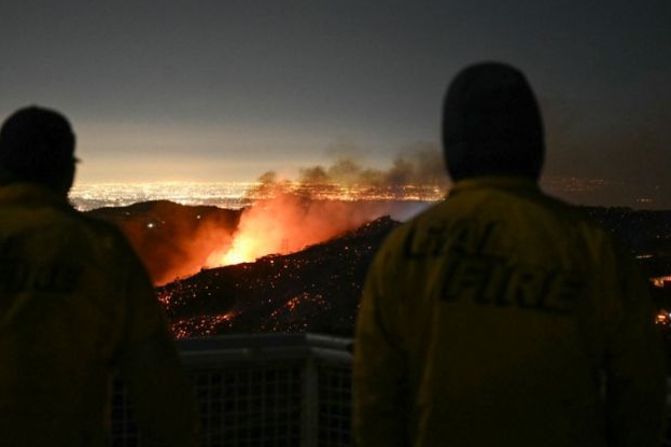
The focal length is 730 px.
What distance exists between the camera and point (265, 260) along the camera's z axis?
5696cm

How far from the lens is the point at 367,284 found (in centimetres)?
216

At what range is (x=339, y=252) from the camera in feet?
186

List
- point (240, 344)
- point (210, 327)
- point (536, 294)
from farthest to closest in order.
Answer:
point (210, 327), point (240, 344), point (536, 294)

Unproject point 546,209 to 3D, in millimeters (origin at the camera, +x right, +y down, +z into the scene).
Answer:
(588, -38, 2100)

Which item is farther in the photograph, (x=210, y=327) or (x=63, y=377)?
(x=210, y=327)

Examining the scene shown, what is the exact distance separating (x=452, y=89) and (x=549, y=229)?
51 centimetres

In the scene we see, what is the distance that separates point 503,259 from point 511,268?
34 millimetres

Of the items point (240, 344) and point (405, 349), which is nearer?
point (405, 349)

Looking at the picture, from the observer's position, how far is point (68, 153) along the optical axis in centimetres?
240

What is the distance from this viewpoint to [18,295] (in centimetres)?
208

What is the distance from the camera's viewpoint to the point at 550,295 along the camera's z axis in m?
2.00

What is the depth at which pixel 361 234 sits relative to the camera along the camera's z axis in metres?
69.9

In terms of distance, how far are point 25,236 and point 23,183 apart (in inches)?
8.4

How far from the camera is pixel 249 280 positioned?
5308cm

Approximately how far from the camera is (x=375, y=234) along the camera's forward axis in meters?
65.5

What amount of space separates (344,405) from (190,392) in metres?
1.95

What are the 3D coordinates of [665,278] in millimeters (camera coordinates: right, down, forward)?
(21507, 3636, 49561)

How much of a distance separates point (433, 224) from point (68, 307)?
43.1 inches

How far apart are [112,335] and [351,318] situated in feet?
121

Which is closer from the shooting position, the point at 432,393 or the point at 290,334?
the point at 432,393

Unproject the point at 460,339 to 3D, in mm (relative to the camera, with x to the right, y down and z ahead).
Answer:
(340, 319, 2018)

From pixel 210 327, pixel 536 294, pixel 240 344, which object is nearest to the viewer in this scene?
pixel 536 294
